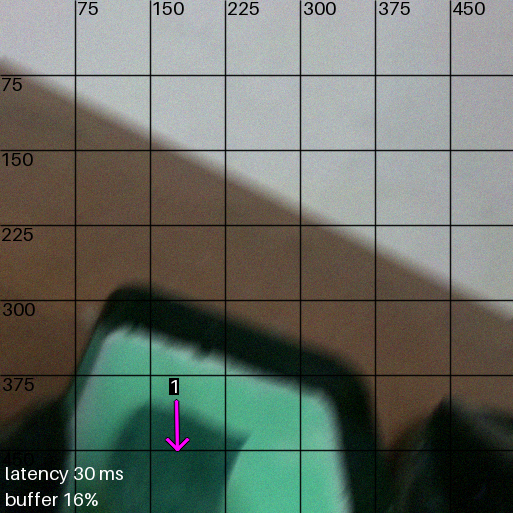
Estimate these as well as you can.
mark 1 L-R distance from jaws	1.4 inches to the left.
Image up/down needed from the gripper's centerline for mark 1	Down.
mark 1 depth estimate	9.3 inches.
